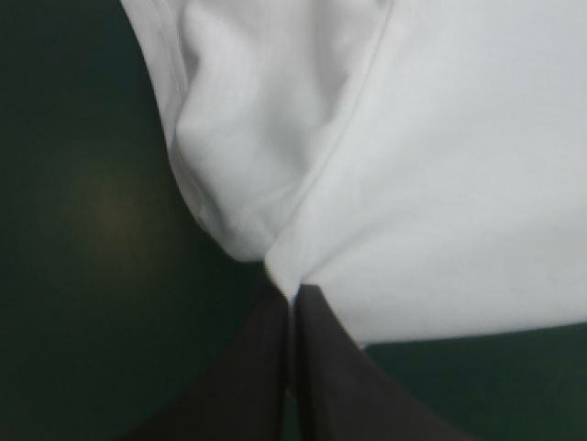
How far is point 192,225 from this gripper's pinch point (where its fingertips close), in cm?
11.6

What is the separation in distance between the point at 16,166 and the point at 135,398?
0.434 feet

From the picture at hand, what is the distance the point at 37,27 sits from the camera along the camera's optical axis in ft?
0.679

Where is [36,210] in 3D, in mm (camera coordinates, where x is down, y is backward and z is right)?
(6, -224, -124)

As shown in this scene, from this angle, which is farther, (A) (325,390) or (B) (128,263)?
(B) (128,263)

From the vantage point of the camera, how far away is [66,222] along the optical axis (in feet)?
0.736

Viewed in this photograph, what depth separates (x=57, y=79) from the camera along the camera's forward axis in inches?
8.32

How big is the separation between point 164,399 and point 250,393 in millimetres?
194

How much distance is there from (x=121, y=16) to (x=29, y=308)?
5.93 inches

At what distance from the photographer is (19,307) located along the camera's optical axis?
232mm

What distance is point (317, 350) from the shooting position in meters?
0.084

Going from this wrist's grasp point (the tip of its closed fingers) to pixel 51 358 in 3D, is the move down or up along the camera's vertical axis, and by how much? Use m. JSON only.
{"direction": "down", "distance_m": 0.052}

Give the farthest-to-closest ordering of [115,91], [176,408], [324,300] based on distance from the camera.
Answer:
[115,91], [324,300], [176,408]

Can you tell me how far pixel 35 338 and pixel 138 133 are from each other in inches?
4.70

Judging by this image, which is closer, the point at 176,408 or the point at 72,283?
the point at 176,408

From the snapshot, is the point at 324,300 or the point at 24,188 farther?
the point at 24,188

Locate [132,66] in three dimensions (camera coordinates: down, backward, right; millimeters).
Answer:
(-60, -210, -72)

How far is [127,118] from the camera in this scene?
0.214 meters

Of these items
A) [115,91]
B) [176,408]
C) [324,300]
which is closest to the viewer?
[176,408]

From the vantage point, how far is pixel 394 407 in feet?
0.218

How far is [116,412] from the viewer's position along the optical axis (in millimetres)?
241

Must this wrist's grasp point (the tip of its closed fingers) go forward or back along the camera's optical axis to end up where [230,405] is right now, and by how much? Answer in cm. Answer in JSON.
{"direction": "back", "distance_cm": 5.3}

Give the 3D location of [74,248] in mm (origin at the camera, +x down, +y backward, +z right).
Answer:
(25, -227, -107)

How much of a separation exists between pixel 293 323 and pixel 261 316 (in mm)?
13

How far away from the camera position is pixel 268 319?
0.096 meters

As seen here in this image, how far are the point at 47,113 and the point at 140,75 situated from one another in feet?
0.157

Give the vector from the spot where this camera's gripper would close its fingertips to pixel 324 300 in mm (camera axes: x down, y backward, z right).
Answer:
(-7, 14, 6)
